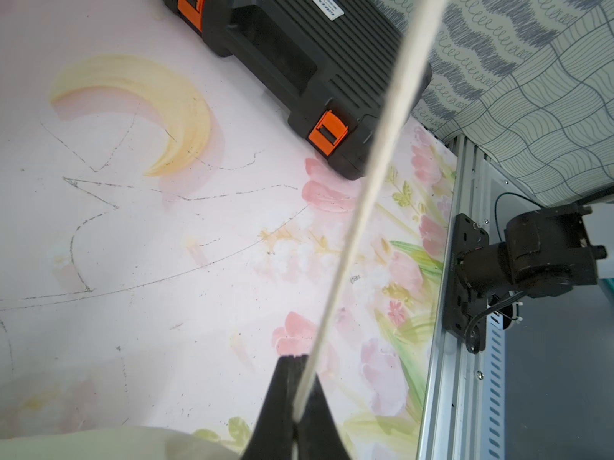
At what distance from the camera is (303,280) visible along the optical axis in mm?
298

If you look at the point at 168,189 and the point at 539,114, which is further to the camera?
the point at 539,114

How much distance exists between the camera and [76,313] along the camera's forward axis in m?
0.199

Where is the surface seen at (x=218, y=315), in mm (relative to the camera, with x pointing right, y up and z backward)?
(-86, -76, -246)

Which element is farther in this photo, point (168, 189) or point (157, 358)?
point (168, 189)

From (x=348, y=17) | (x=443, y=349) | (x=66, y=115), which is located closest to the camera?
(x=66, y=115)

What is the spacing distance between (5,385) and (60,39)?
311mm

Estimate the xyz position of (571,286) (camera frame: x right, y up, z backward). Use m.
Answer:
(0.285, -0.056, -0.295)

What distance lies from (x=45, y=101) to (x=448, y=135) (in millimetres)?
686

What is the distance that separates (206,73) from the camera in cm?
32.9

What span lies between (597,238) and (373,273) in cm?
23.0

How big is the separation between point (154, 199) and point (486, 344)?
472 mm

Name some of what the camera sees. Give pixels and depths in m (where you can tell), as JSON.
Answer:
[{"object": "large black ribbed case", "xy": [309, 52], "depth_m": 0.321}, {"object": "cord", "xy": [358, 223]}]

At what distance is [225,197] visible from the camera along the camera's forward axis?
0.942 feet

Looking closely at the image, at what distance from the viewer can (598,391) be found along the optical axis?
47.1cm

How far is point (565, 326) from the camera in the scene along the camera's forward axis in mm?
495

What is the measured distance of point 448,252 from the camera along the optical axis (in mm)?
427

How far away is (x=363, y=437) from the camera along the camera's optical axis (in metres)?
0.272
